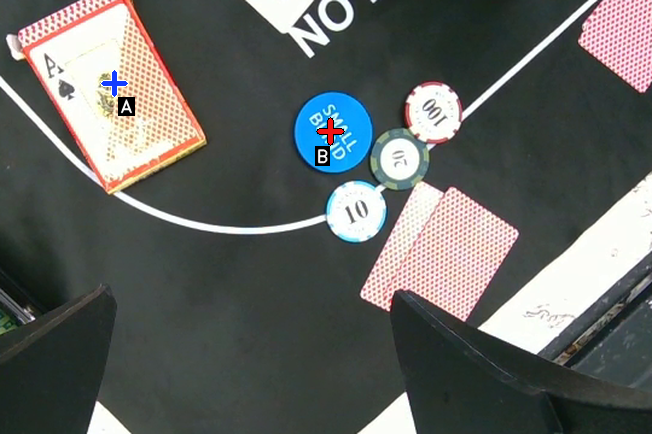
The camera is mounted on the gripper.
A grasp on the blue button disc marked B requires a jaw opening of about 2.0 inches.
